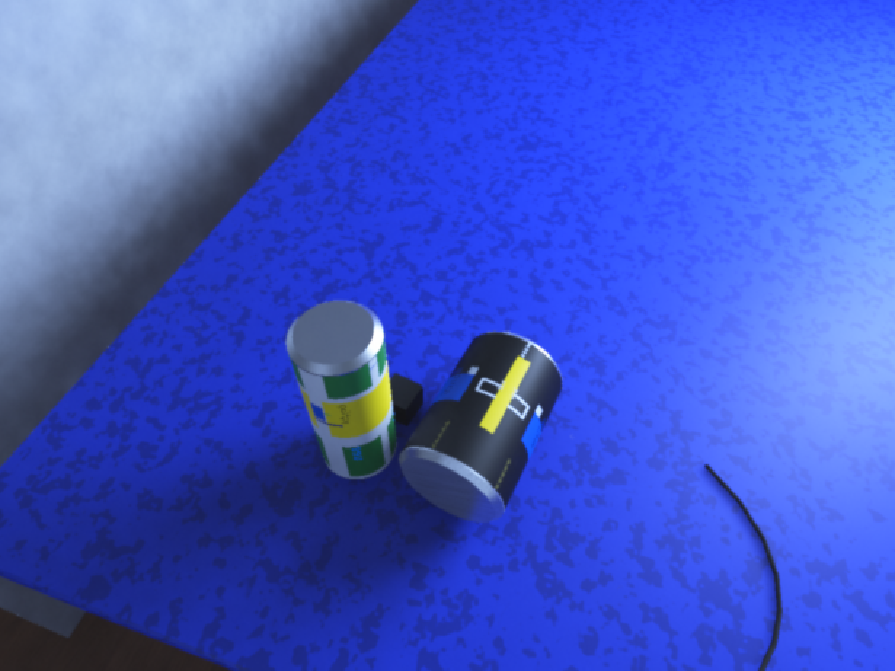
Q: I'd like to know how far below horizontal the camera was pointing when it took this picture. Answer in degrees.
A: 51°
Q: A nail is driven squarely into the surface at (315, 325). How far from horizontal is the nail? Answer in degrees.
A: 90°
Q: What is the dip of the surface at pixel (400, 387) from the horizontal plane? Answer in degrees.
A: 0°
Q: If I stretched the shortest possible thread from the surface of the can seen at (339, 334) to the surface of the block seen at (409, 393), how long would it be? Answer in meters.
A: 0.005 m
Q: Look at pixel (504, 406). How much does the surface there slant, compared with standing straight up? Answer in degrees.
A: 69°
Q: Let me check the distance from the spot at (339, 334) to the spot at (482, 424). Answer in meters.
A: 0.103 m
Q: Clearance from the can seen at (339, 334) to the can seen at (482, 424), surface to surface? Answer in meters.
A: 0.015 m
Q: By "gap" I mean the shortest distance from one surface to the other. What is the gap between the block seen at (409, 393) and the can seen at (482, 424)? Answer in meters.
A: 0.021 m
